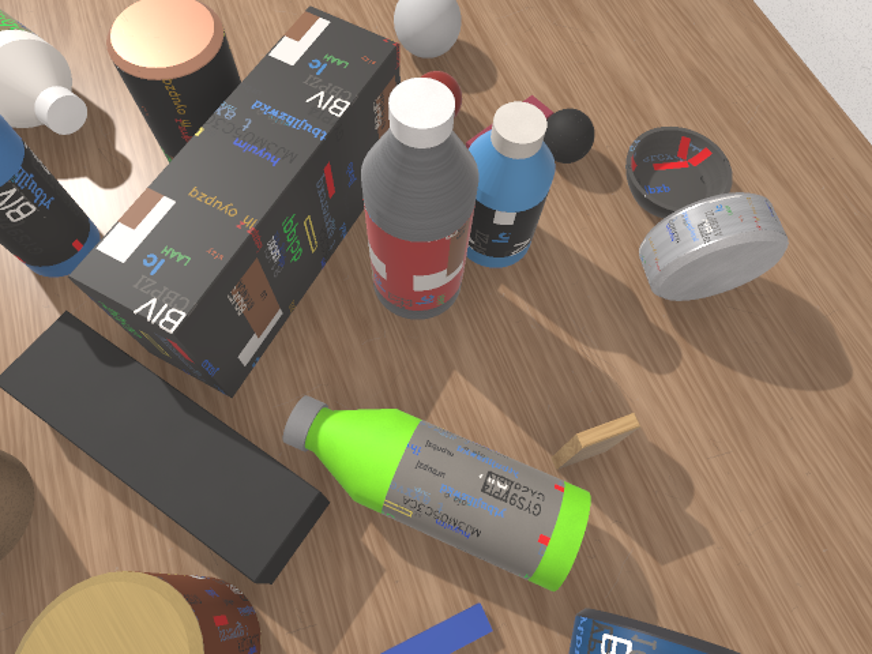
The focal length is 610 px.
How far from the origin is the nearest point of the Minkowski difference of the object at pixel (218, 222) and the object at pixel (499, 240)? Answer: roughly 6.6 cm
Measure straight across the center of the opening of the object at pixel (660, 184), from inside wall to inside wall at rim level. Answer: roughly 7.1 cm
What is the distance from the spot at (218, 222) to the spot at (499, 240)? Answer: roughly 17.7 cm
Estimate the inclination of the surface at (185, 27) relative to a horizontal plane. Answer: roughly 0 deg
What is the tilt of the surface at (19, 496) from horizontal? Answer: roughly 87 deg
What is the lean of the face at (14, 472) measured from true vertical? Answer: roughly 3 deg
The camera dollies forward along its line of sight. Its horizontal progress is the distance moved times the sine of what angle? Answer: roughly 24 deg
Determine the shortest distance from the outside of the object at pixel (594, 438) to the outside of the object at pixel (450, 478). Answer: roughly 1.2 cm
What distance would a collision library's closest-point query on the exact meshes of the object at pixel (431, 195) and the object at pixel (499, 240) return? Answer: roughly 0.8 cm
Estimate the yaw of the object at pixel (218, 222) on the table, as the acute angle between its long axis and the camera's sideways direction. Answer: roughly 62 deg
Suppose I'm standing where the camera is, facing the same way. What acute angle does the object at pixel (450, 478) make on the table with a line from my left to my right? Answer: roughly 23 deg
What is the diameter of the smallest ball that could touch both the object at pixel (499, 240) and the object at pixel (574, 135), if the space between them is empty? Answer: roughly 4.8 cm
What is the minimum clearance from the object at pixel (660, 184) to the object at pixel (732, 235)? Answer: roughly 2.2 cm
